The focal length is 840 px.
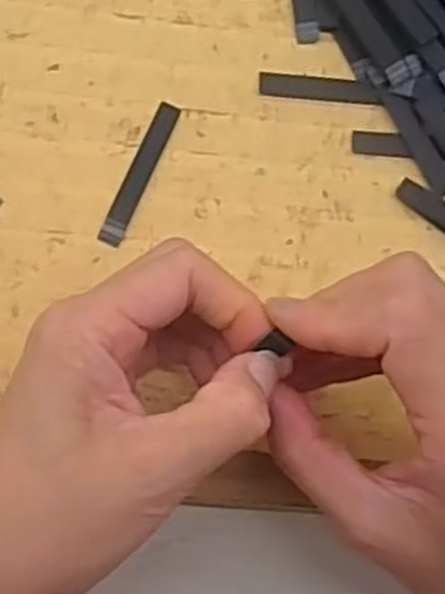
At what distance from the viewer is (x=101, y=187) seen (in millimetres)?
322

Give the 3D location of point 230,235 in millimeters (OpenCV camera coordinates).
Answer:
(3, -24, 329)

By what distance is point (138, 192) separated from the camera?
0.33 m

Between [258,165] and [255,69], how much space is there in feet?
0.13

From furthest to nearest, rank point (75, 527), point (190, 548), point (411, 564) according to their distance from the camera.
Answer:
point (190, 548) → point (411, 564) → point (75, 527)

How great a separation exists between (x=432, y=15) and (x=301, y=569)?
227 mm

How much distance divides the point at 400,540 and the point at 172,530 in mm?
98

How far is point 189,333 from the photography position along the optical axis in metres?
0.30

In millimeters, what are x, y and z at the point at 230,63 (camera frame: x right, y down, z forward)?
(3, -94, 340)

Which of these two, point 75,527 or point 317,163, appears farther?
point 317,163

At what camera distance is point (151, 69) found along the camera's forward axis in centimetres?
33.4

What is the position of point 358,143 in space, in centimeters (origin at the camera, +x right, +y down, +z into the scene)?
(5.5, -6.2, 34.4)

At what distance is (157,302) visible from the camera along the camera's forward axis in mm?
254

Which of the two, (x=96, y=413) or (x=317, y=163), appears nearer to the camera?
(x=96, y=413)

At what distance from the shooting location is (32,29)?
0.33m

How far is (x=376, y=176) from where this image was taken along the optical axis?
0.34 m

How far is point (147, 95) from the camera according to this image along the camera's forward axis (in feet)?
1.09

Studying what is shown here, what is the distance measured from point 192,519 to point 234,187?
13.0 centimetres

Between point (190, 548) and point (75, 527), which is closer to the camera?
point (75, 527)

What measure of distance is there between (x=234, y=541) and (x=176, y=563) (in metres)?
0.02

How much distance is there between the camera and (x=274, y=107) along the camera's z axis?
34.0 centimetres

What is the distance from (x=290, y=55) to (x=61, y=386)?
0.582 ft

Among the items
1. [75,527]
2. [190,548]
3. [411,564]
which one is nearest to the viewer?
[75,527]
